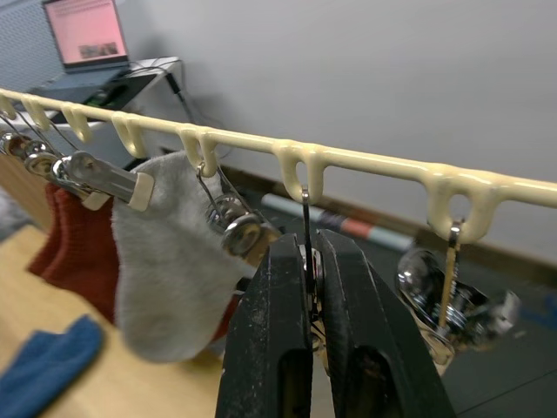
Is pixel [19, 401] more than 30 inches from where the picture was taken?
no
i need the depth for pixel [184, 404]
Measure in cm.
I'd estimate 31.4 centimeters.
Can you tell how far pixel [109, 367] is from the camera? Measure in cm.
The camera is 35.4 centimeters from pixel [109, 367].
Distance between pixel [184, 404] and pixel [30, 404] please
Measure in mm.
Roughly 155 millimeters in a straight line.
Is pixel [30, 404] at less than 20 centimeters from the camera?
no
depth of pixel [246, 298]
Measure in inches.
Somewhere near 3.0 inches.
